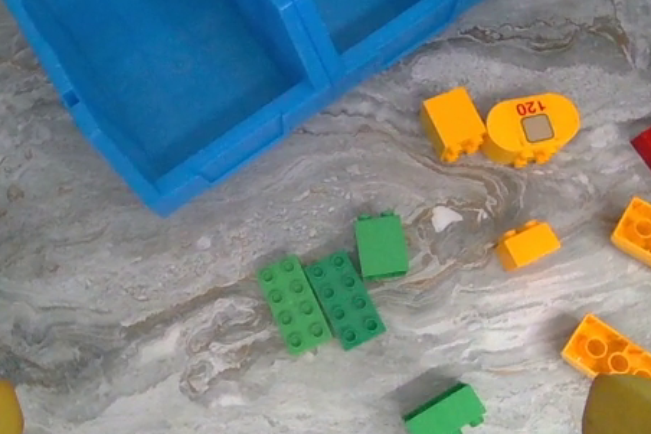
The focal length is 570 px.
Is the gripper opening of 0.02 m wide enough to fit around the orange-yellow brick @ <454, 127>?
no
hey, quick one: which side does the orange-yellow brick @ <454, 127> need to scoot toward to be centred horizontally in the picture?
left
